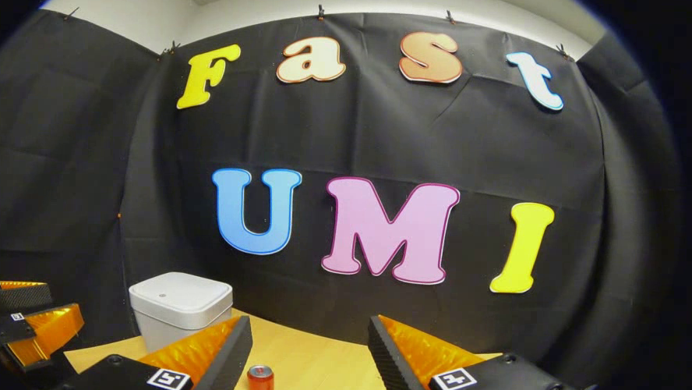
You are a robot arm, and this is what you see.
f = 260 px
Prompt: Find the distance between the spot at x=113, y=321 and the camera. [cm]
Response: 56.0 cm.

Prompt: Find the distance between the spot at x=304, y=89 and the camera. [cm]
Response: 78.0 cm.

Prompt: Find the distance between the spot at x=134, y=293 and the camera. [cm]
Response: 35.7 cm.

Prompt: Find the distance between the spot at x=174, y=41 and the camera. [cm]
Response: 94.8 cm.

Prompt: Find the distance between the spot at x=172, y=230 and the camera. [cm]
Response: 88.3 cm.

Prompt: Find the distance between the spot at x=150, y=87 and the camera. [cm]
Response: 82.5 cm.

